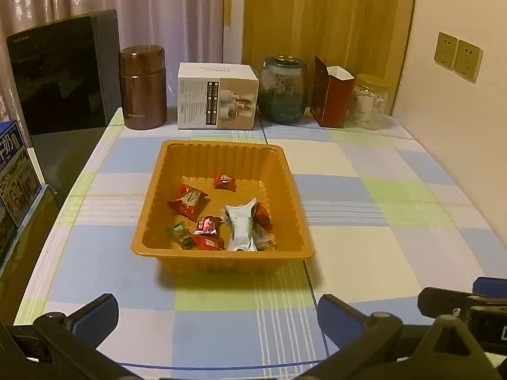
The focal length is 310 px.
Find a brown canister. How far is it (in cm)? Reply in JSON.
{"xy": [143, 79], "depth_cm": 62.1}
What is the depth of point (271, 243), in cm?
42.6
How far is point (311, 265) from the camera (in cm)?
40.8
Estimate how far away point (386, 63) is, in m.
0.72
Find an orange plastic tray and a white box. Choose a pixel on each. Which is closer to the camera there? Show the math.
Orange plastic tray: pixel (259, 169), depth: about 54.5 cm
White box: pixel (218, 95), depth: about 64.4 cm
Comparison: 54.5 < 64.4
Answer: orange plastic tray
